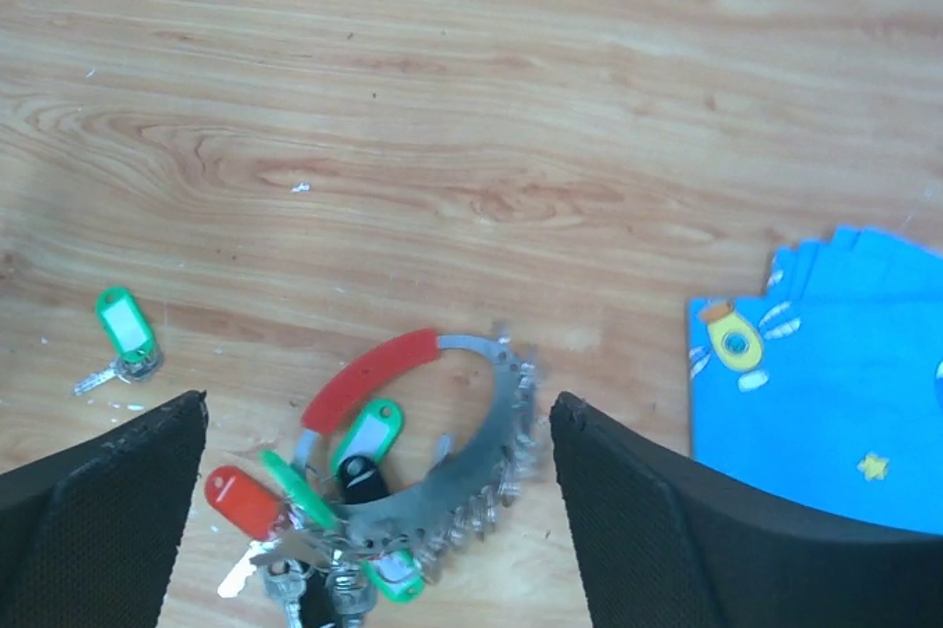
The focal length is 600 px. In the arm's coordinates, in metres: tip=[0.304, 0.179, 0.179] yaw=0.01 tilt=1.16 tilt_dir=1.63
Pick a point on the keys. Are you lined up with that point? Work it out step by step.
Keys: at (304, 569)
Going straight down, the gripper lands at: (425, 457)
Error right in the image ~ -0.060 m
Error up in the image ~ -0.054 m
Image right, in the arm's axes = (cos(yaw), sin(yaw)) = (cos(0.01), sin(0.01)) = (1.000, 0.010)
Image up, in the arm's axes = (-sin(yaw), cos(yaw)) = (-0.010, 1.000)
Move = error right * image right + error up * image up = -0.060 * (1.000, 0.010) + (-0.054) * (-0.010, 1.000) = (-0.059, -0.055) m
Target = tip + move = (0.304, 0.179) + (-0.059, -0.055) = (0.245, 0.124) m
Distance to move = sqrt((-0.059)**2 + (-0.055)**2) = 0.081 m
Lined up (within 0.02 m)? 0.081 >= 0.02, so no
